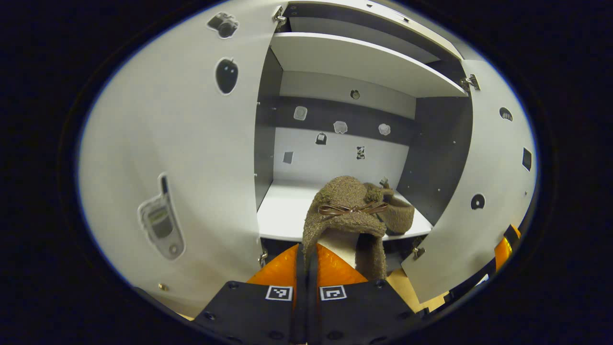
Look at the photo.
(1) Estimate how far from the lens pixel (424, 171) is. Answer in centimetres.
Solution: 43.7 cm.
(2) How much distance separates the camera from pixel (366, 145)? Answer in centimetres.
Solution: 53.7 cm.
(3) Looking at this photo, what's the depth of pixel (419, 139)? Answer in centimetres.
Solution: 46.1 cm.
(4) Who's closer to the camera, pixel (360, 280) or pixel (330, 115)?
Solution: Pixel (360, 280).
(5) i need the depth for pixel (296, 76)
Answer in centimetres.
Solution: 42.3 cm.
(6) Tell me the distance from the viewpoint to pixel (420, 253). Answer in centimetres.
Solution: 33.4 cm.
